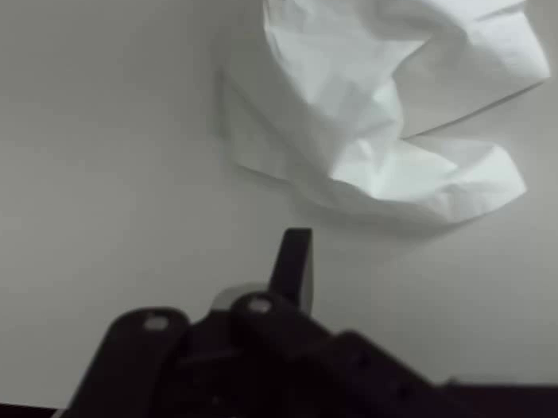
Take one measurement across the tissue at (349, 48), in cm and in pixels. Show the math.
Real size ≈ 17.4 cm
Endpoints: (235, 33), (550, 76)
Apparent size = sqrt((550 - 235)^2 + (76 - 33)^2) = 318 px
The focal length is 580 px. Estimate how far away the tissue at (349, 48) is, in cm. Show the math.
Distance = focal length * real size / apparent size = 580 * 17.4 / 318 = 31.7 cm
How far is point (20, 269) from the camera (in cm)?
44.2
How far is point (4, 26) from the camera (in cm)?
35.4
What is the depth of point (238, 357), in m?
0.112
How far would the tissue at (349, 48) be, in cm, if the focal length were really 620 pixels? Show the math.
Distance = focal length * real size / apparent size = 620 * 17.4 / 318 = 33.9 cm
